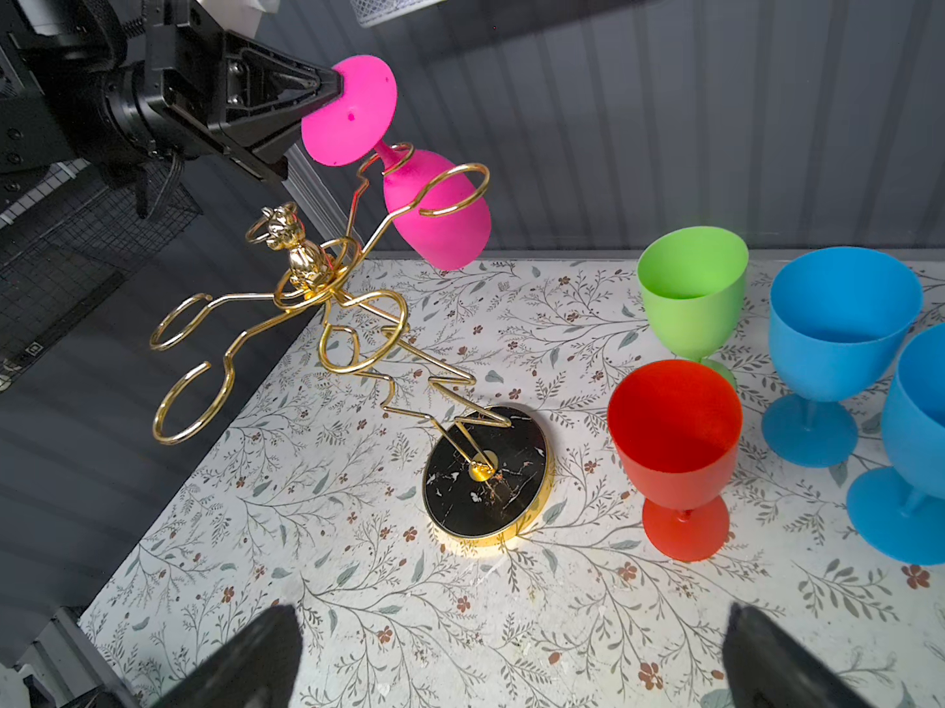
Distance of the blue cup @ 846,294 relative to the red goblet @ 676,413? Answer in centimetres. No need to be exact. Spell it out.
Fifteen centimetres

